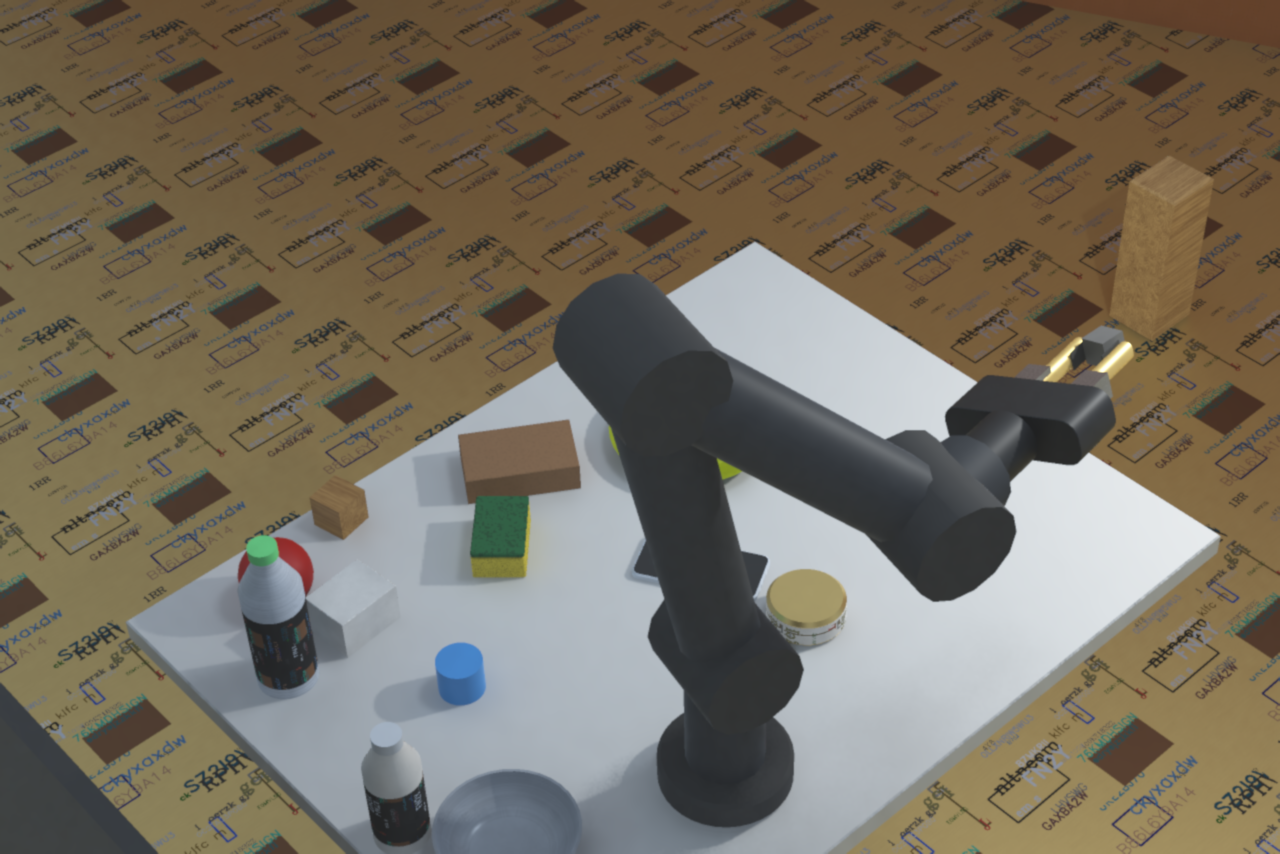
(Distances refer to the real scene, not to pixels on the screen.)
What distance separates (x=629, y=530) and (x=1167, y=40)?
2.544 metres

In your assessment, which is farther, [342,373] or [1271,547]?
[342,373]

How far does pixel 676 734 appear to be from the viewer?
2201mm

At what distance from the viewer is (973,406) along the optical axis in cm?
202.1

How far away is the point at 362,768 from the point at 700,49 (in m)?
2.762

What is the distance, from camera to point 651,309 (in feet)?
5.772

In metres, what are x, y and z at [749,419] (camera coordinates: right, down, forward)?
(0.088, -0.006, 1.791)

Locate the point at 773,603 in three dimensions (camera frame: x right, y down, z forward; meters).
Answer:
(0.140, 0.185, 2.327)

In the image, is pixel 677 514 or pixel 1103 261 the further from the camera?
pixel 1103 261

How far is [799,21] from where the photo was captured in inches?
183.44

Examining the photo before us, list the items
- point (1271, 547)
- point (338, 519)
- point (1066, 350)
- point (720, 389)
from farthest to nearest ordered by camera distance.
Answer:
point (1271, 547) > point (338, 519) > point (1066, 350) > point (720, 389)

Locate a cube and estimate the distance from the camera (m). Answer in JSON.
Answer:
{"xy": [339, 507], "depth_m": 2.439}

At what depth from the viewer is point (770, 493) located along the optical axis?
2497 millimetres

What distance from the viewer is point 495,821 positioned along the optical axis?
7.112ft

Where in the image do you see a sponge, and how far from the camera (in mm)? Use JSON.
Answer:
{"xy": [500, 536], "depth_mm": 2406}

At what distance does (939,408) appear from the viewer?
2592 mm

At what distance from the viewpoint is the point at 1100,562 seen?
2404 mm

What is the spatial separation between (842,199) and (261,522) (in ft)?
4.269

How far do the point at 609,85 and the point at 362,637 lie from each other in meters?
2.365
